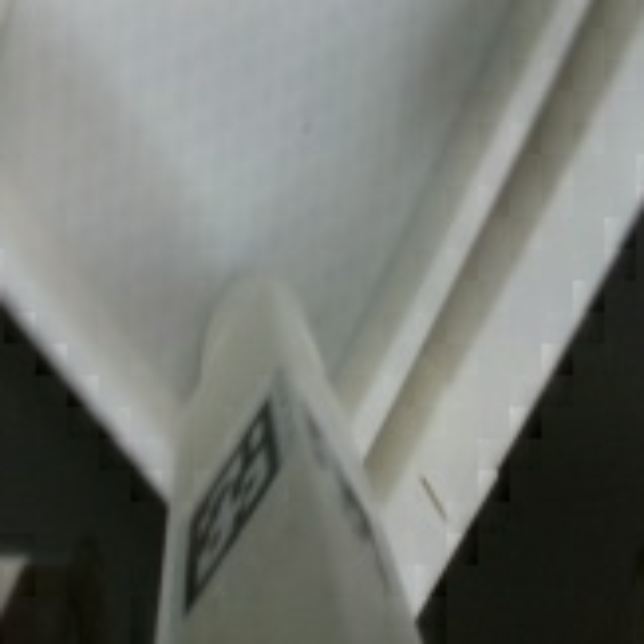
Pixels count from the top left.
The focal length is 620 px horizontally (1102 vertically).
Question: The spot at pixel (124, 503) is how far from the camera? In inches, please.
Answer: Along the camera's viewing axis, the spot at pixel (124, 503) is 7.4 in out.

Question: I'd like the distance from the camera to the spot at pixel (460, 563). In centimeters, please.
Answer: The distance between the lens and the spot at pixel (460, 563) is 21.1 cm.

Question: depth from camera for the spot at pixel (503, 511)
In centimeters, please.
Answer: The spot at pixel (503, 511) has a depth from the camera of 21.1 cm.

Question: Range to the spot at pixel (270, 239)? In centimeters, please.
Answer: The spot at pixel (270, 239) lies at roughly 18.3 cm from the camera.

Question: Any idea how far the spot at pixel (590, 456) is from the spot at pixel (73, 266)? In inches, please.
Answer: Taking depth into account, the spot at pixel (590, 456) and the spot at pixel (73, 266) are 6.7 in apart.

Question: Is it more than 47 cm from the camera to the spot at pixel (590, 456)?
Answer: no

